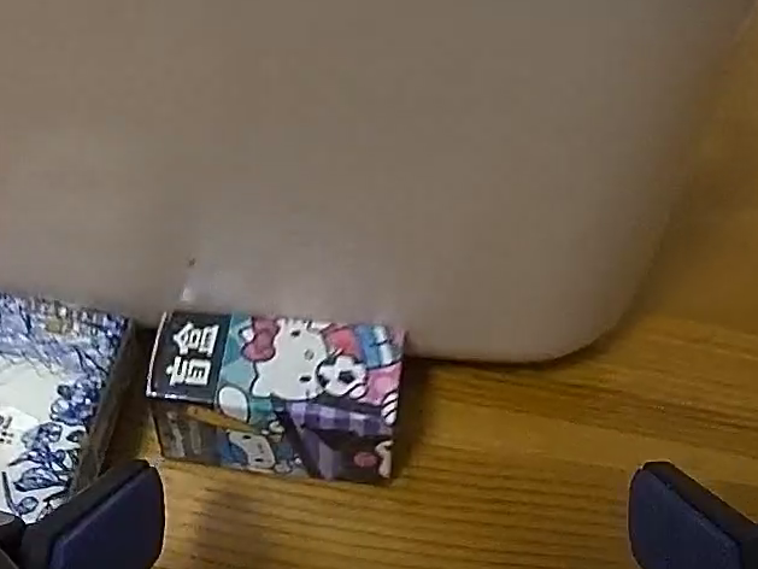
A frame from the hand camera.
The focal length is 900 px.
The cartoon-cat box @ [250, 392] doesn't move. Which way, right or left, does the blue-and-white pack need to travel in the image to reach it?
right

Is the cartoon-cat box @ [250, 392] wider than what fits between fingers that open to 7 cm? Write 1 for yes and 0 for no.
0

